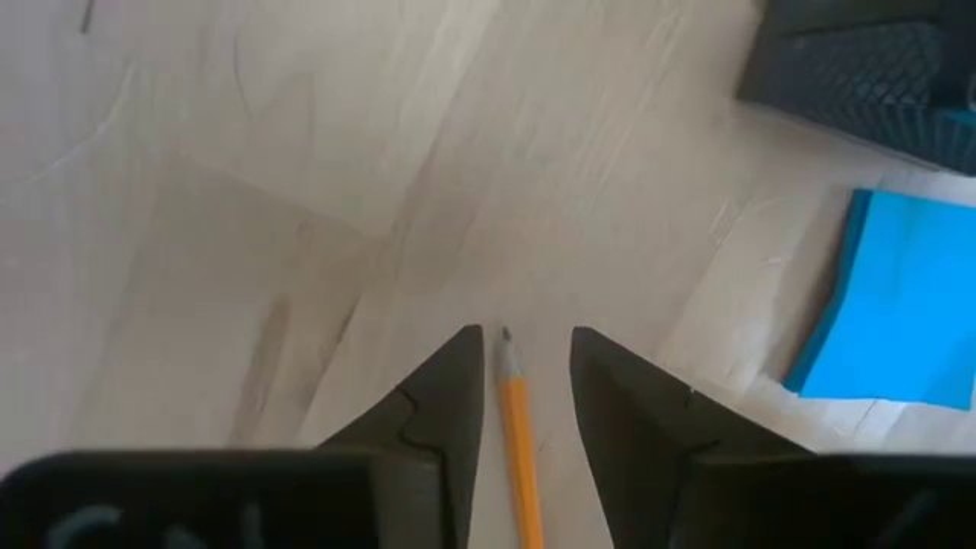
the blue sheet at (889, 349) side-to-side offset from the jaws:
0.136 meters to the right
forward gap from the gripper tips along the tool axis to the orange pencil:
0.028 meters
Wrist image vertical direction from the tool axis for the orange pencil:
down
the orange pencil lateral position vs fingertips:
0.003 meters to the left
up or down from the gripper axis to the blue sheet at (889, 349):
down
